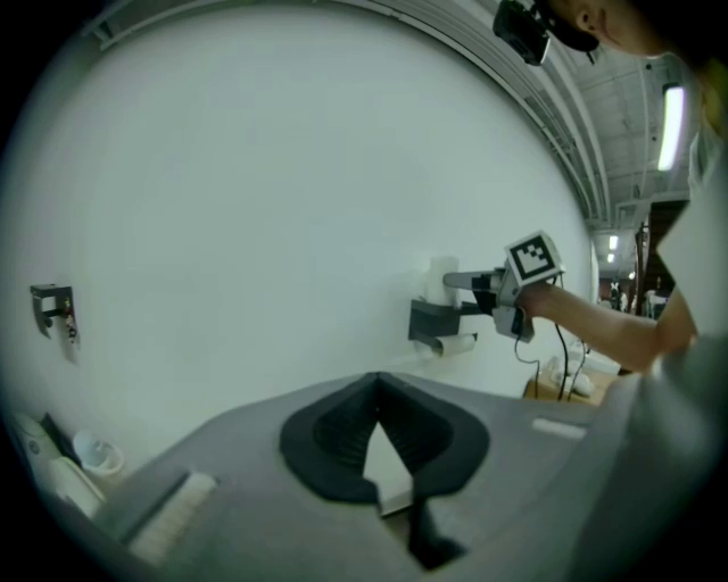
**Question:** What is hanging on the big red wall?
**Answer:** The wall is white, not red; dark holders are mounted on it.

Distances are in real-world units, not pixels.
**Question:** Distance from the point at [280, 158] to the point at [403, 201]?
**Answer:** 0.268 meters

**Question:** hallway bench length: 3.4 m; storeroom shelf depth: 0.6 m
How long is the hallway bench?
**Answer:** 3.4 m

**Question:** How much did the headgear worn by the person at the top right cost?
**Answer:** The photo can't show what the headgear cost.

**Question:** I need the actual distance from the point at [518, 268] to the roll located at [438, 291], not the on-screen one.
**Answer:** 0.155 meters

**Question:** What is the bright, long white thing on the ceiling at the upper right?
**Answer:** It is a ceiling light.

